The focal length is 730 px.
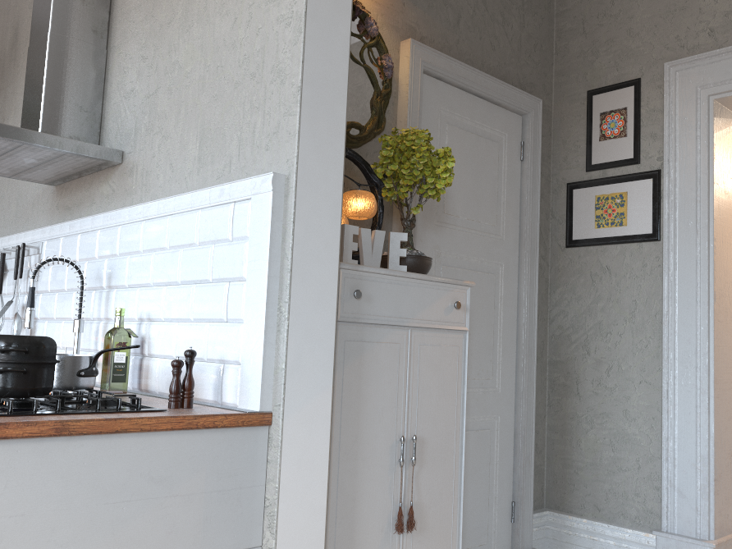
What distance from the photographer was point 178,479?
1.81 meters

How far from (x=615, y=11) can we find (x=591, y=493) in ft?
7.68

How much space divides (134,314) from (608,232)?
2.19 meters

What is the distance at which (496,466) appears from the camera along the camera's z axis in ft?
10.8

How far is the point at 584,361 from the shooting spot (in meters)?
3.49

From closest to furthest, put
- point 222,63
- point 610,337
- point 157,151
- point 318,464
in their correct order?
point 318,464, point 222,63, point 157,151, point 610,337

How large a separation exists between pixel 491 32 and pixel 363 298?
1816 mm

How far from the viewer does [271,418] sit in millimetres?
1985

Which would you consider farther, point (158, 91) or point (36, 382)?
point (158, 91)

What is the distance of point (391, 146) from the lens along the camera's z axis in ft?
8.52

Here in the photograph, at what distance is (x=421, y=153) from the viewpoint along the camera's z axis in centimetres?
253

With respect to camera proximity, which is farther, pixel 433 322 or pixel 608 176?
pixel 608 176

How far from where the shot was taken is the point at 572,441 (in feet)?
11.5

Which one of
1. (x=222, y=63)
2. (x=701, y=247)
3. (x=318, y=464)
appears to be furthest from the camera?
(x=701, y=247)

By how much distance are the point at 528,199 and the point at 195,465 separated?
2.22 meters

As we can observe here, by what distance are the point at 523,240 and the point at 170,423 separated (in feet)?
7.12

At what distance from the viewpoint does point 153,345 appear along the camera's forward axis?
7.99ft

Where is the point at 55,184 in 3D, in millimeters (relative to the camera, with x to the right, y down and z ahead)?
(-1413, -411, 3338)

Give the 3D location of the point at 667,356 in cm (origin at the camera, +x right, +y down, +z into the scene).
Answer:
(133, 36, 317)

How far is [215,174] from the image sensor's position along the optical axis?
7.68ft

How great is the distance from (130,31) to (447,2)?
1358mm

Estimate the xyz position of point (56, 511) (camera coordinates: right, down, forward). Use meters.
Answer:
(-0.68, 0.52, 1.60)

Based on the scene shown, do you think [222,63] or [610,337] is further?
[610,337]
